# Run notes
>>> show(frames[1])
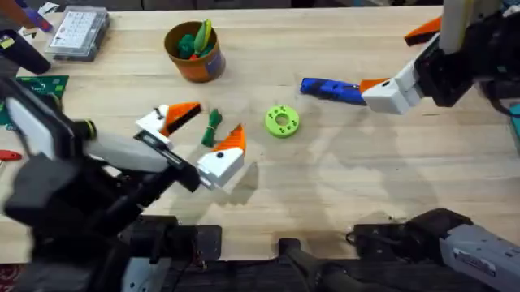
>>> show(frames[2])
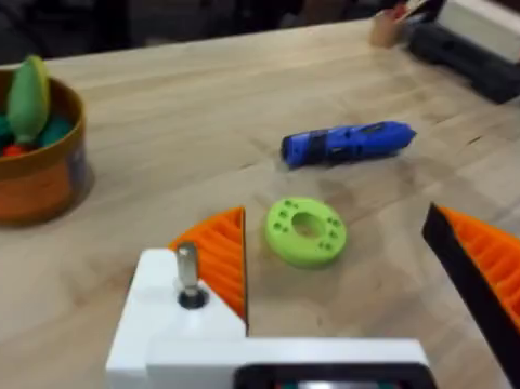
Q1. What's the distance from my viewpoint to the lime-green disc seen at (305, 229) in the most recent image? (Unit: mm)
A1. 440 millimeters

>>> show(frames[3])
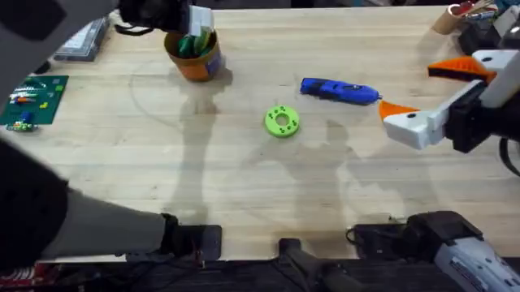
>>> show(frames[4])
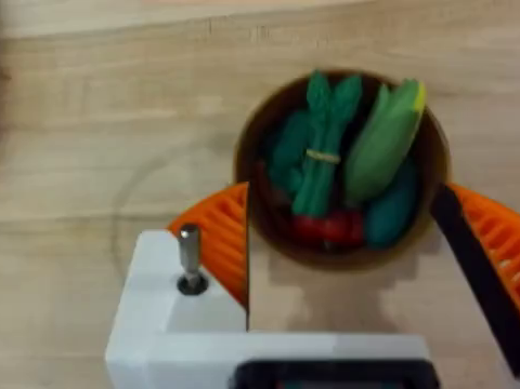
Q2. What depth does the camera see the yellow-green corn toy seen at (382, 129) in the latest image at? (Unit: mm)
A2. 266 millimeters

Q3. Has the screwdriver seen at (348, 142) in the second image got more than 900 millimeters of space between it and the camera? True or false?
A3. false

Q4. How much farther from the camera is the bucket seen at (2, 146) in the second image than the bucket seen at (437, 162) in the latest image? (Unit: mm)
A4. 91 millimeters

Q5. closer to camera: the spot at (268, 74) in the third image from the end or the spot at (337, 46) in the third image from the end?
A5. the spot at (268, 74) in the third image from the end

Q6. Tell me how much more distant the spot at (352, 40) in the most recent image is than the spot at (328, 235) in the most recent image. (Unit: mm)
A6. 69 millimeters

